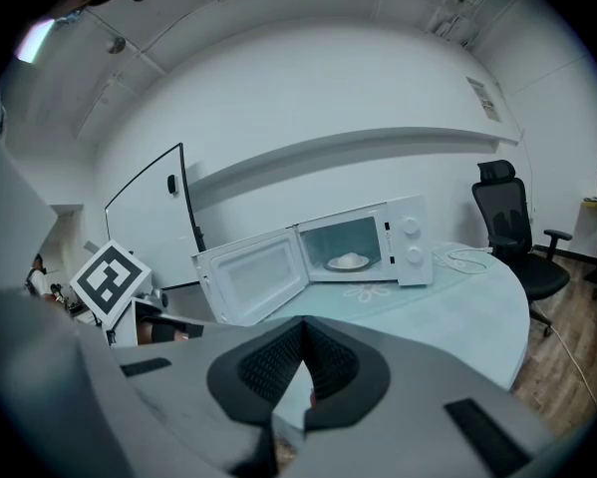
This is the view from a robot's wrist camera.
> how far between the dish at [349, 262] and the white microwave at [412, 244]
22.7 cm
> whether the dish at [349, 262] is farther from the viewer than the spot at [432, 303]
Yes
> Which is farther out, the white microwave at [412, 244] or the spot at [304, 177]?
The spot at [304, 177]
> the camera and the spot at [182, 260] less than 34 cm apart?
No
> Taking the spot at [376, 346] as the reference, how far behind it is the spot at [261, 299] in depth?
38.8 cm
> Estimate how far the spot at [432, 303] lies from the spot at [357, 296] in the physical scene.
20.8 cm
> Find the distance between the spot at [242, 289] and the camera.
40.4 cm
